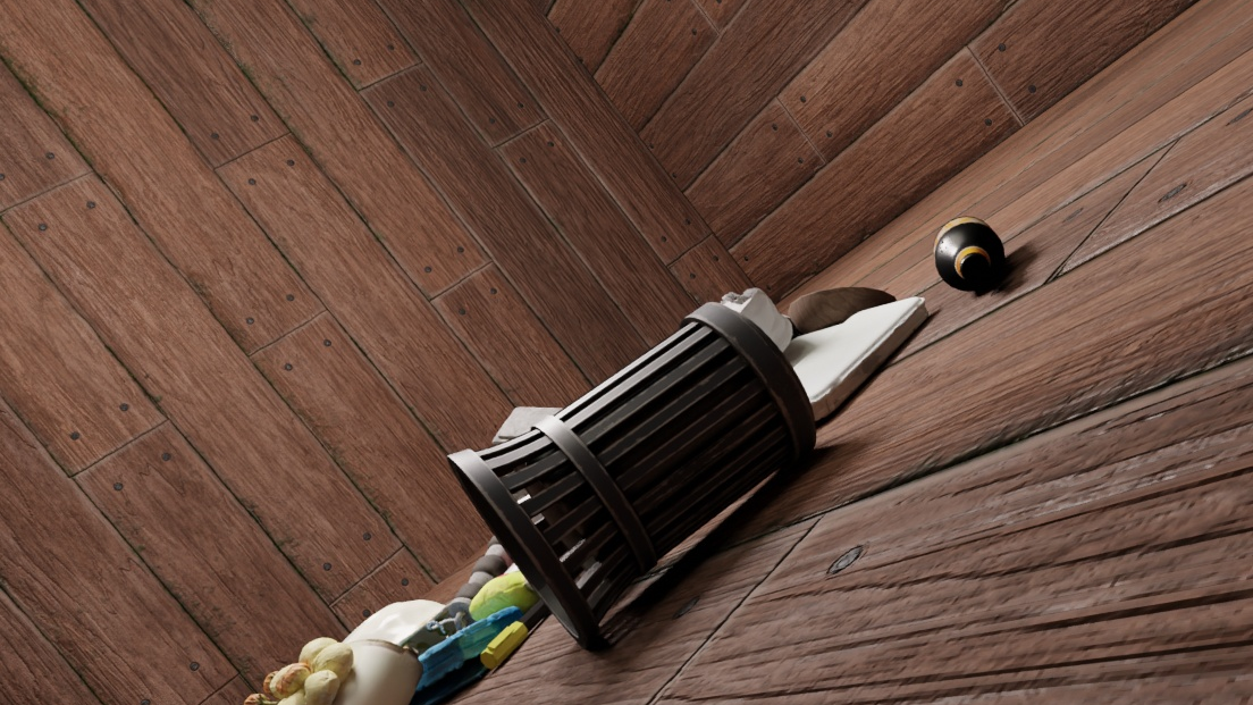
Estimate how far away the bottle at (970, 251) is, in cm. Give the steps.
Edge pixels: (970, 216), (970, 291)
Real size ~ 6.6 cm
Size in pixels = 291 - 216 = 75 px
Focal length ~ 1040 px
Distance from the camera = focal length * real size / size in pixels = 1040 * 6.6 / 75 = 91.5 cm
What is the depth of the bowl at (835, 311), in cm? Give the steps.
Edge pixels: (792, 328), (894, 296)
Real size ~ 11.3 cm
Size in pixels = sqrt((894 - 792)**2 + (328 - 296)**2) = 107 px
Distance from the camera = focal length * real size / size in pixels = 1040 * 11.3 / 107 = 109.8 cm
